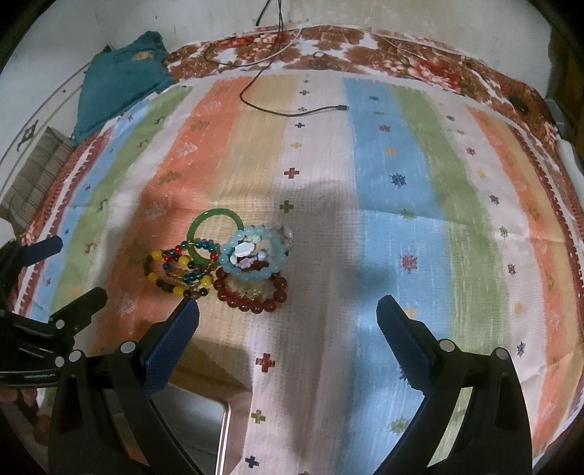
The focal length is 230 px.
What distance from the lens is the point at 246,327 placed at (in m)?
0.206

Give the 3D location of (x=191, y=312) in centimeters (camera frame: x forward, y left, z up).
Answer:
(10.0, 5.0, -3.7)

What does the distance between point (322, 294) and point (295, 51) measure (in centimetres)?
67.1

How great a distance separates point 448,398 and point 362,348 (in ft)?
0.511

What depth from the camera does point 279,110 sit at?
0.357 meters

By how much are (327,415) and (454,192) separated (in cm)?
31.8

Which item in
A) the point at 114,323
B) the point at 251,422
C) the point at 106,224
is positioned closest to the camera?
the point at 251,422

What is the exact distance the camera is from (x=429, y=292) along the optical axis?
0.662 feet

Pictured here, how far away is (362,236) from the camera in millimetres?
233

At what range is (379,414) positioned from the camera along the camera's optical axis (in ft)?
0.492

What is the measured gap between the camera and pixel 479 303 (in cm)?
18.7

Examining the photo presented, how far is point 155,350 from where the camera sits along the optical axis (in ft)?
0.212

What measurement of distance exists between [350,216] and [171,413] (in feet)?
0.843

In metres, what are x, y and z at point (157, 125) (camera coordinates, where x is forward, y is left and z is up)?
(0.388, 0.297, 0.254)

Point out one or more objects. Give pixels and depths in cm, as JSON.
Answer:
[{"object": "striped bedspread", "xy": [394, 204], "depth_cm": 24.9}]

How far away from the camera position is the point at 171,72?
0.523m

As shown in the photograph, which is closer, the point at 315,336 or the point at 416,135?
the point at 315,336

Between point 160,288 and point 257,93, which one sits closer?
point 160,288
